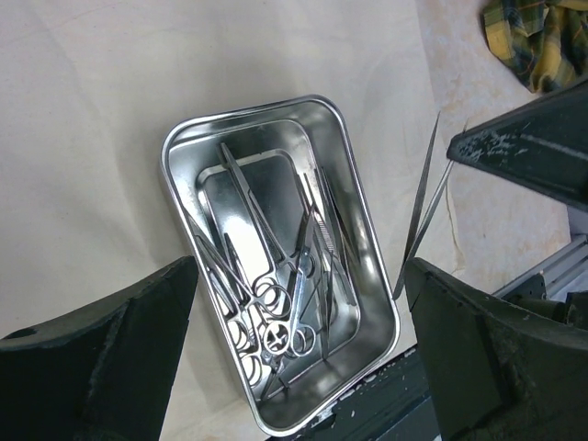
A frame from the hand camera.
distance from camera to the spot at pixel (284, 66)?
That's 12.8 inches.

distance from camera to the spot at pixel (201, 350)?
That's 10.9 inches.

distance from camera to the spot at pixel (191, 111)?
That's 11.0 inches.

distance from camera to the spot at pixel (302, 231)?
That's 13.0 inches.

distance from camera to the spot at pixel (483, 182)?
That's 19.9 inches.

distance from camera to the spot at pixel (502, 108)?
That's 21.3 inches.

